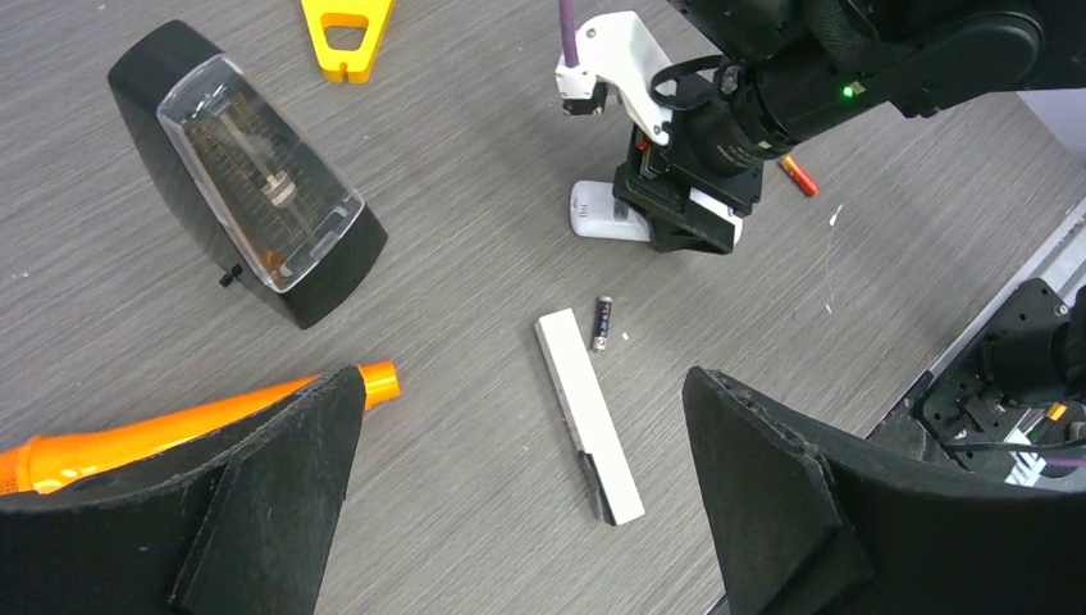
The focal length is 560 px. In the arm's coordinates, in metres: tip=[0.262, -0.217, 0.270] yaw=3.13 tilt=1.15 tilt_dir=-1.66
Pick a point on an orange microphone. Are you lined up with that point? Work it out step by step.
Orange microphone: at (54, 460)
Where the gripper would land if lowered vertically: (471, 430)
Offset right in the image ~ -0.235 m
Offset up in the image ~ -0.022 m
Image right, in the arm's axes = (cos(yaw), sin(yaw)) = (cos(3.13), sin(3.13)) = (-1.000, 0.012)
Image up, in the arm's axes = (-sin(yaw), cos(yaw)) = (-0.012, -1.000)
Move = offset right * image right + offset up * image up = -0.235 * (-1.000, 0.012) + (-0.022) * (-0.012, -1.000) = (0.235, 0.019) m
New position = tip + move = (0.262, -0.217) + (0.235, 0.019) = (0.497, -0.198) m
Length of the move = sqrt(0.235**2 + 0.019**2) = 0.236 m
Lined up (within 0.02 m)? 0.236 >= 0.02, so no
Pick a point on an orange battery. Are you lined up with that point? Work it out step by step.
Orange battery: at (804, 178)
Where the gripper would land if lowered vertically: (471, 430)
Offset right in the image ~ 0.285 m
Offset up in the image ~ 0.220 m
Image right, in the arm's axes = (cos(yaw), sin(yaw)) = (cos(3.13), sin(3.13)) = (-1.000, 0.012)
Image up, in the arm's axes = (-sin(yaw), cos(yaw)) = (-0.012, -1.000)
Move = offset right * image right + offset up * image up = 0.285 * (-1.000, 0.012) + 0.220 * (-0.012, -1.000) = (-0.288, -0.217) m
New position = tip + move = (0.262, -0.217) + (-0.288, -0.217) = (-0.026, -0.434) m
Length of the move = sqrt((-0.288)**2 + (-0.217)**2) = 0.361 m
Lined up (within 0.02 m)? 0.361 >= 0.02, so no
